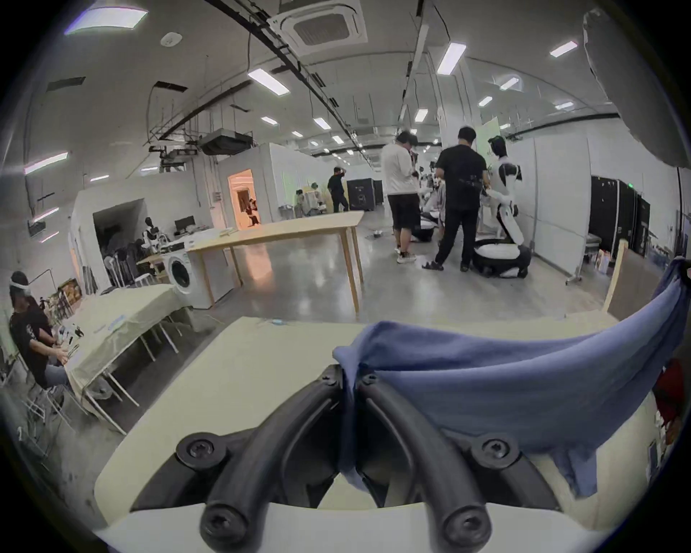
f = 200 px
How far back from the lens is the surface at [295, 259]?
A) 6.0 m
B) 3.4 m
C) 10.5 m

B

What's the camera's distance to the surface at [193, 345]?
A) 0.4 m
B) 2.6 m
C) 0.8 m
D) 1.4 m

D

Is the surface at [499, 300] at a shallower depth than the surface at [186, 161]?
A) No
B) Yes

B

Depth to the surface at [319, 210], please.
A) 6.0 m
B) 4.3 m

A

